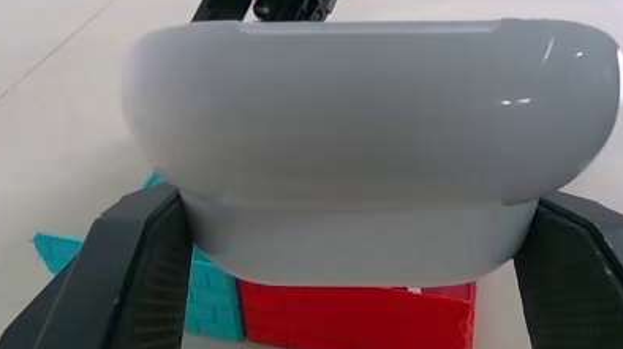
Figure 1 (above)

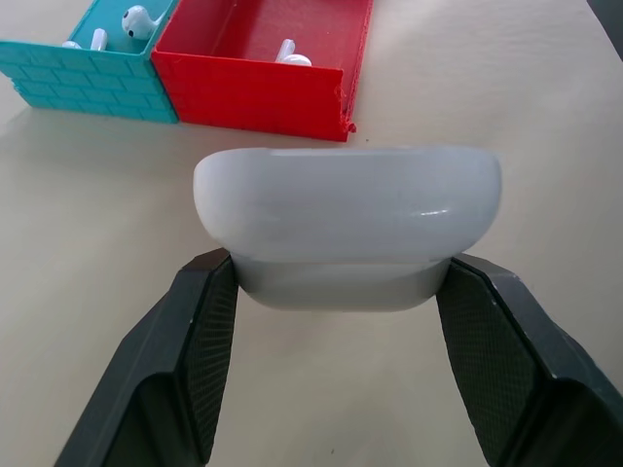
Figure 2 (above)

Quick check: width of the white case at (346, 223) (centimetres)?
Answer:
5.3
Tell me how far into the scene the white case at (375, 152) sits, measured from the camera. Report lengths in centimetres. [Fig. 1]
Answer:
7.3
